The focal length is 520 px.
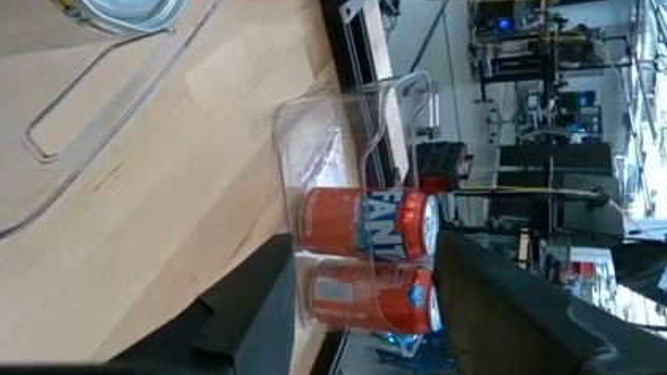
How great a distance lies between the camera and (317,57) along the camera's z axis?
0.547 m

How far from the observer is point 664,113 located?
4116 mm

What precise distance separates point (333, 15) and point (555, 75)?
13.564 ft

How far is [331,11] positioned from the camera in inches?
21.81

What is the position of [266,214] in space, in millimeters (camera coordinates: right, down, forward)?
(-60, 24, 460)

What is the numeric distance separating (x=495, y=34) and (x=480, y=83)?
1.320 ft

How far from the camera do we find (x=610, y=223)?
316.7 cm

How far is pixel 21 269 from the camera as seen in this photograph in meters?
0.246

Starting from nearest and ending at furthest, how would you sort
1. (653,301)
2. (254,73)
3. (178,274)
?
(178,274), (254,73), (653,301)

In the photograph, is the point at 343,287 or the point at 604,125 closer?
the point at 343,287

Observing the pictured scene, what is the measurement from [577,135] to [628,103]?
0.458 m

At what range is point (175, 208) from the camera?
1.144 feet

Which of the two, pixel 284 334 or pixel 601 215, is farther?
pixel 601 215

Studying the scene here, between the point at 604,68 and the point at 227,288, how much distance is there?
4.734 m

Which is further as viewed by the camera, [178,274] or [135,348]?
[178,274]

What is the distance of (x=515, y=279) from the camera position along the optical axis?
3.28 inches

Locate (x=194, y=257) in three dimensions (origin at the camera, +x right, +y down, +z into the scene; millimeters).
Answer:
(-100, 50, 368)

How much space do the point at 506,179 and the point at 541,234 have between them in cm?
57.7

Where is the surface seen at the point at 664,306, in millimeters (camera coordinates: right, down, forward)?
(1619, 582, 2605)

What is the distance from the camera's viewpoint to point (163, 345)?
0.203 feet

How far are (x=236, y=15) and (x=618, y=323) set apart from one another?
39.1 cm

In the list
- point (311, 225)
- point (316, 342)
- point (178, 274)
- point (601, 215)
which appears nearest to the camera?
point (178, 274)

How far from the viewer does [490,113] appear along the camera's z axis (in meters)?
4.409
